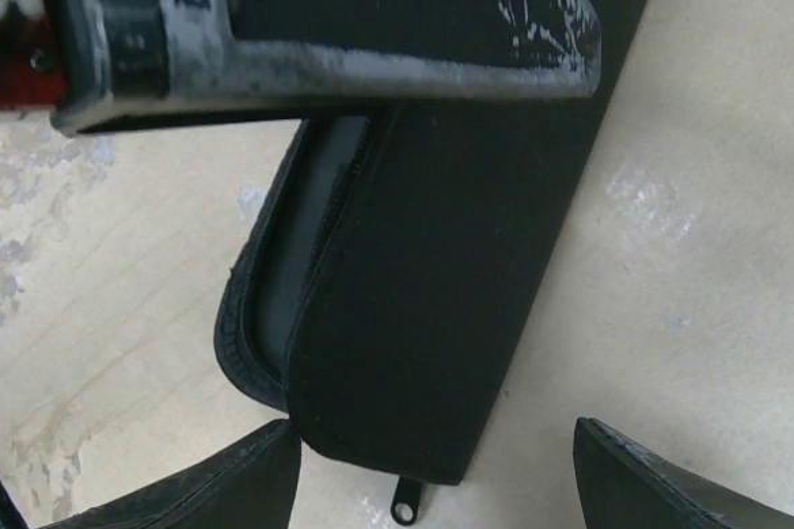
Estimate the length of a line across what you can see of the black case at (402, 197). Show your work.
True size ≈ 10.3 cm
Endpoints: (287, 153), (550, 254)
Size in pixels = √((550 − 287)² + (254 − 153)²) = 282 px
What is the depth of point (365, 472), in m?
0.214
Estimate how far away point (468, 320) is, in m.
0.176
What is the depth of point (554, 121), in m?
0.187
